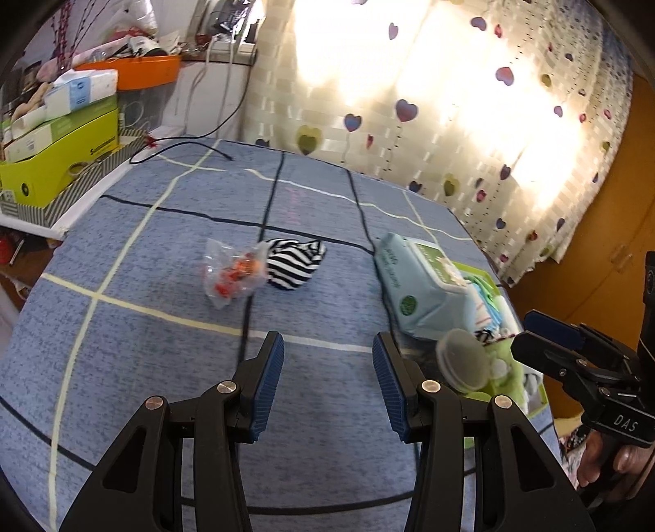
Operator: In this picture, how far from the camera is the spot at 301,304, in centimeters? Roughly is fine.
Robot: Roughly 27 cm.
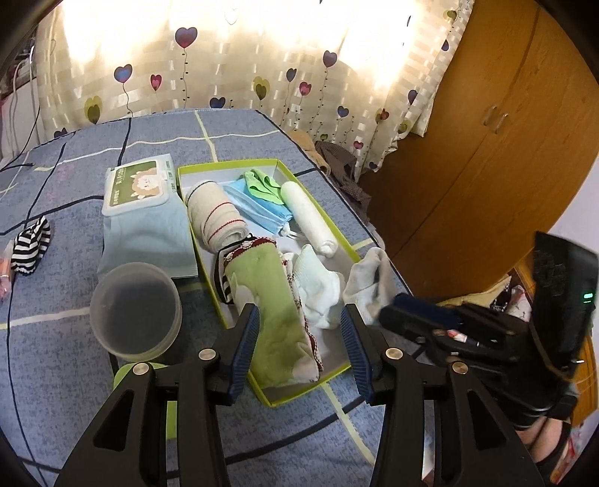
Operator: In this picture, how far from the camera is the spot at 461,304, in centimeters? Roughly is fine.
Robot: Roughly 16 cm.
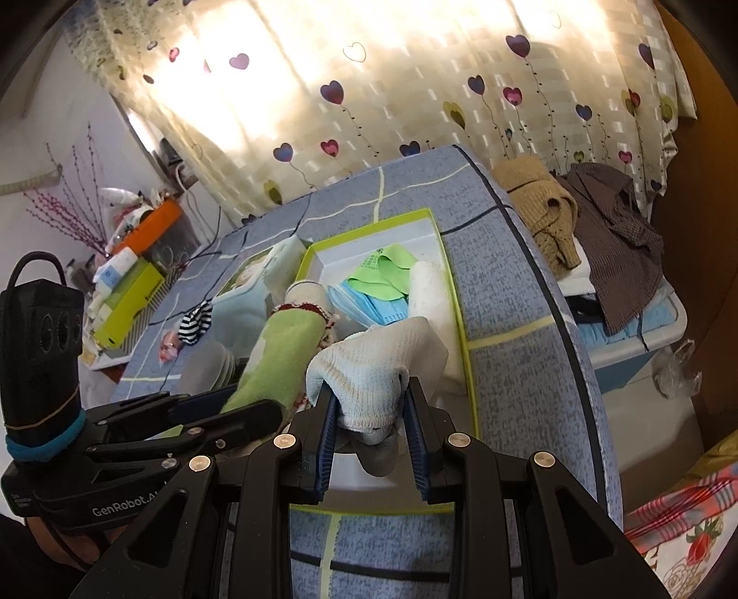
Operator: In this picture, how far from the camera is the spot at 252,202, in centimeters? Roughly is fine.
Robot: Roughly 68 cm.
